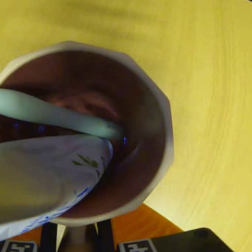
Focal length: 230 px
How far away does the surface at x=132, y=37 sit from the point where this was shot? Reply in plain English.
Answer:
From where the picture was taken, the surface at x=132, y=37 is about 25.7 centimetres away.
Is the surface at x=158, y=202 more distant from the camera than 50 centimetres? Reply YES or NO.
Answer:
NO
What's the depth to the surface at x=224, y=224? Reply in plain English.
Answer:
The depth of the surface at x=224, y=224 is 22.9 centimetres.
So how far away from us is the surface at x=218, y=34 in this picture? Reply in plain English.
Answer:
The z-distance from the camera to the surface at x=218, y=34 is 27.4 centimetres.
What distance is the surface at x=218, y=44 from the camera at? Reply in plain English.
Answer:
The camera sees the surface at x=218, y=44 at a depth of 27.0 centimetres.
